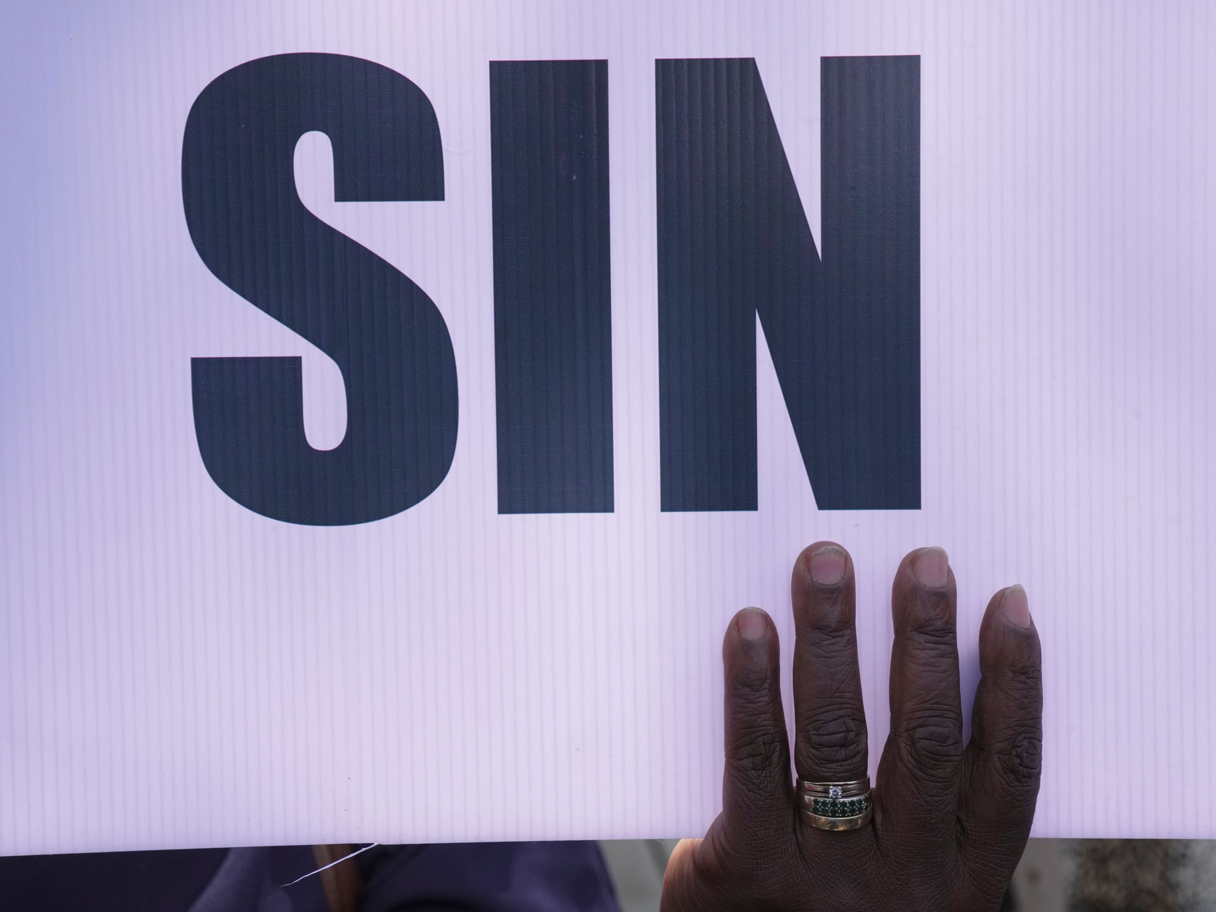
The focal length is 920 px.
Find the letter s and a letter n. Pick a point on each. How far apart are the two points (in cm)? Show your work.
Letter s: pixel (318, 291), depth ≈ 24.9 cm
Letter n: pixel (789, 285), depth ≈ 24.8 cm
Offset in the image plane ≈ 12.8 cm
Depth offset = 24.9 − 24.8 = 0.1 cm
Straight-line distance = √(offset in the image plane² + depth offset²) = √(12.8² + 0.1²) = 12.8 cm
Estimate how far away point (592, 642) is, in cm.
25.4
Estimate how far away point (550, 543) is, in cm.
25.2
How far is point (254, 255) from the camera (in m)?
0.249
